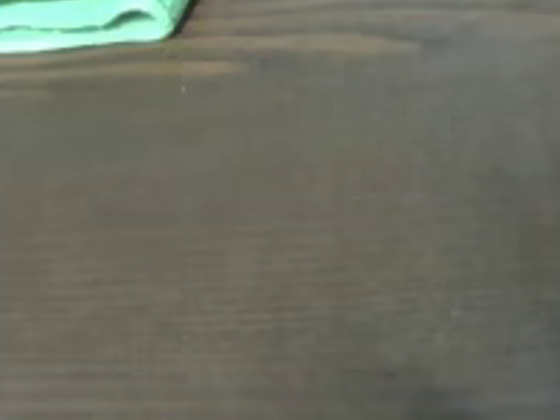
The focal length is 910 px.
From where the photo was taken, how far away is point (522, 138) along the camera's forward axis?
0.268 metres

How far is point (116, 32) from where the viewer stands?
0.353 meters

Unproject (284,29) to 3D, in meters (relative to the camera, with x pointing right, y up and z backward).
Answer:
(0.003, 0.065, -0.332)

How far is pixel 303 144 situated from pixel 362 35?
50 millimetres

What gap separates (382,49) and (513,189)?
7.9 centimetres

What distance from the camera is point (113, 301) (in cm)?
28.1

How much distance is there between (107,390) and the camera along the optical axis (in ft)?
0.864

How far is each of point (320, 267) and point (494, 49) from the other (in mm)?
96

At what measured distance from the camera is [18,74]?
14.19 inches

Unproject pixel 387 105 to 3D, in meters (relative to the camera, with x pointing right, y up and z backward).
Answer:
(0.036, 0.034, -0.294)

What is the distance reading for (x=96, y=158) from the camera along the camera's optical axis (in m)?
0.320

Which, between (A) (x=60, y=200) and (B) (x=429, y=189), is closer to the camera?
(B) (x=429, y=189)

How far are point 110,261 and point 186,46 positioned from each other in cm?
9.3

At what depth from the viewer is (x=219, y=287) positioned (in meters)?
0.272

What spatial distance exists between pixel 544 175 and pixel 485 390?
0.069 meters

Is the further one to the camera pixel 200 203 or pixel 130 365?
pixel 200 203

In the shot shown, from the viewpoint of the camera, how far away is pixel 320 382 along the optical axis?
242 mm

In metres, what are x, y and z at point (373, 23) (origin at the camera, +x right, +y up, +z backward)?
(0.034, 0.066, -0.319)

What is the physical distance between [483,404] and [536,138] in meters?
0.086

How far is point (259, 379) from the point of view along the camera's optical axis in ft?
0.817
